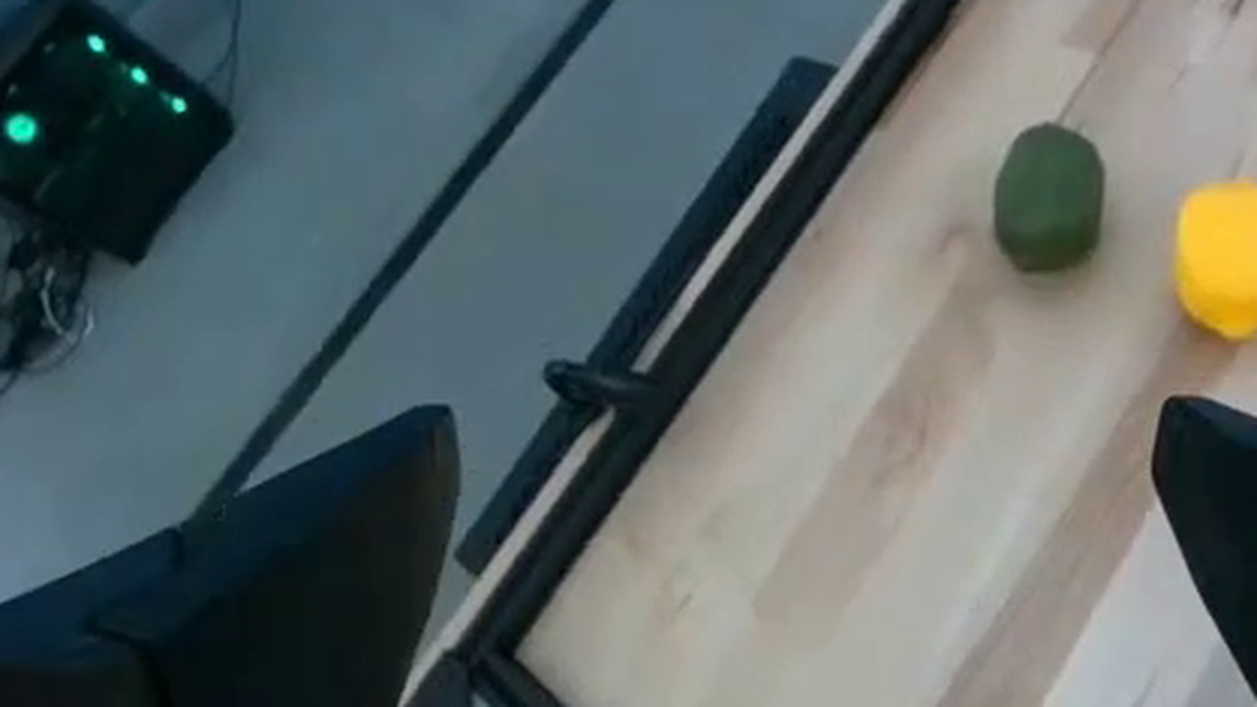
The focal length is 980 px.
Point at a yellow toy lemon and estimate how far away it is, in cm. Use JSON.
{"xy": [1231, 227], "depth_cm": 40.5}
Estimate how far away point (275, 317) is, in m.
2.180
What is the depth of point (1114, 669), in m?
0.383
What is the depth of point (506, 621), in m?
0.495
